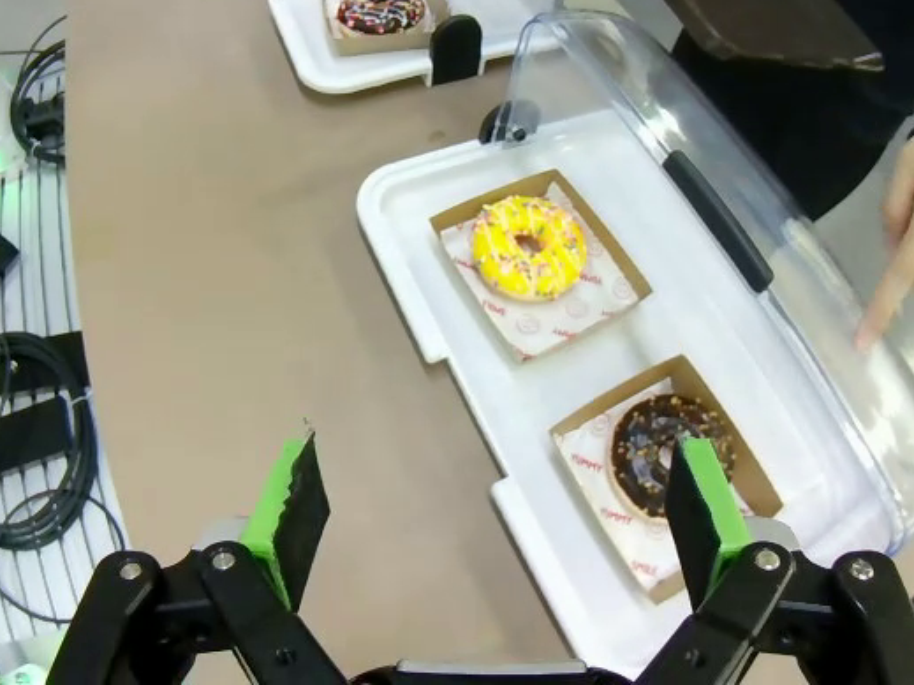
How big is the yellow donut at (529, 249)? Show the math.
True size ≈ 9.1 cm
Edge pixels: (474, 248), (585, 248)
Size in the image = 585 - 474 = 111 px
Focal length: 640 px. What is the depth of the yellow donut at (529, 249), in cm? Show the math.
Depth = focal length × true size / size in the image = 640 × 9.1 / 111 = 52.5 cm
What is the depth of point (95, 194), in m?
0.516
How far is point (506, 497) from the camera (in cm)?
41.2
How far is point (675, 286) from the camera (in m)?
0.537
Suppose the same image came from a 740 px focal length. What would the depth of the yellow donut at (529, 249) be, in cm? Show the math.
Depth = focal length × true size / size in the image = 740 × 9.1 / 111 = 60.7 cm
